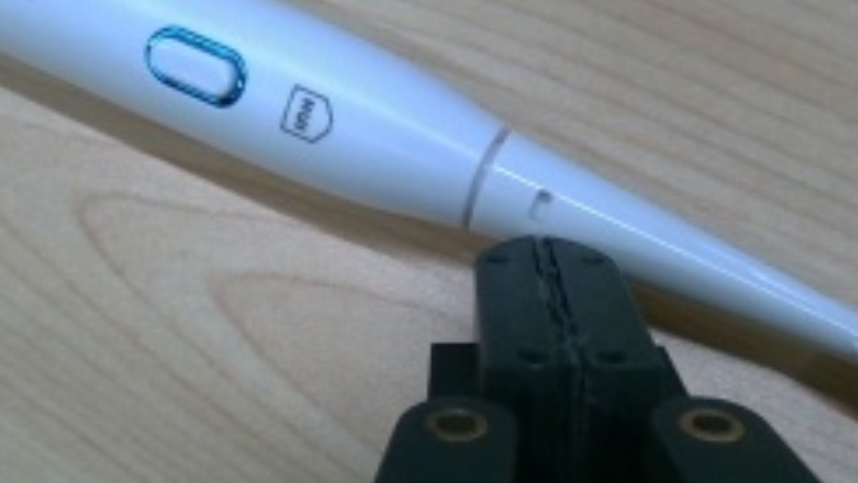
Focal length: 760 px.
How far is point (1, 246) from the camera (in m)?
0.125
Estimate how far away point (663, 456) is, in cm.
6.7
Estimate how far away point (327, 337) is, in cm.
11.9
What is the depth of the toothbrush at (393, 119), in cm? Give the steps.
True span ≈ 2.2 cm
Edge pixels: (357, 203), (416, 68)
Apparent span = √((416 − 357)² + (203 − 68)²) = 147 px
Distance from the camera = focal length × true span / apparent span = 760 × 2.2 / 147 = 11.4 cm
